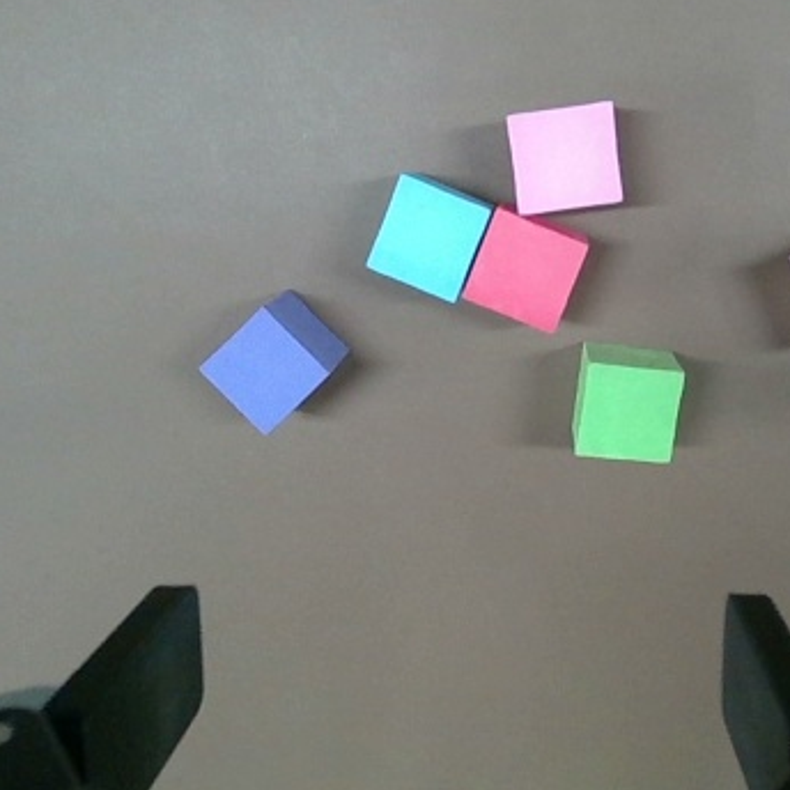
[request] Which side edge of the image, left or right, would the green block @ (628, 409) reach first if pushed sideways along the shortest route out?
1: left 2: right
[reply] 2
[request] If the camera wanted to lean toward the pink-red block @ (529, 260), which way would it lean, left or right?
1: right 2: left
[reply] 1
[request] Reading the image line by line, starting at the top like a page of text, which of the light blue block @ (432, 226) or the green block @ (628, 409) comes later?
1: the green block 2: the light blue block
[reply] 1
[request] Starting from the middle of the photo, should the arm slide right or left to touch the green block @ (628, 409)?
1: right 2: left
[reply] 1
